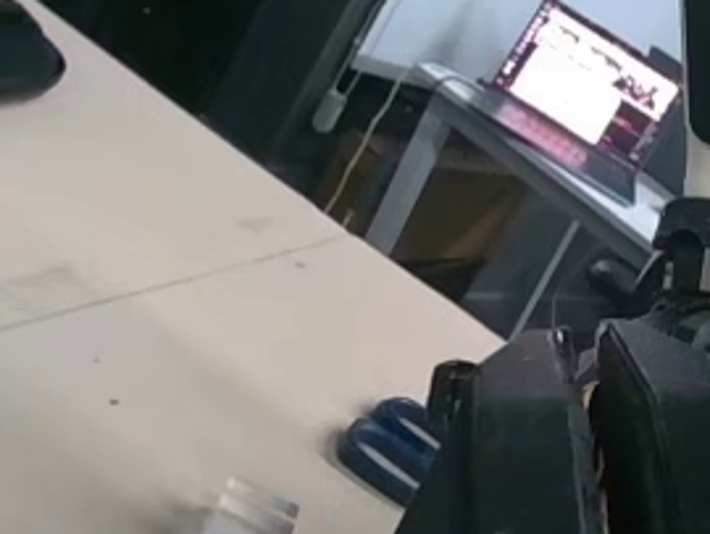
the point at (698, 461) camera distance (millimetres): 68
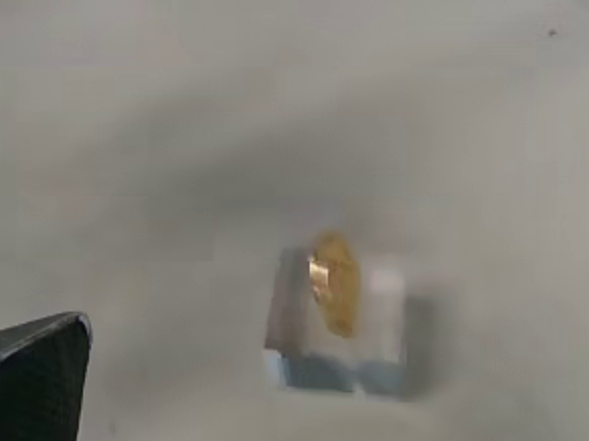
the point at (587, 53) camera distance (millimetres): 241
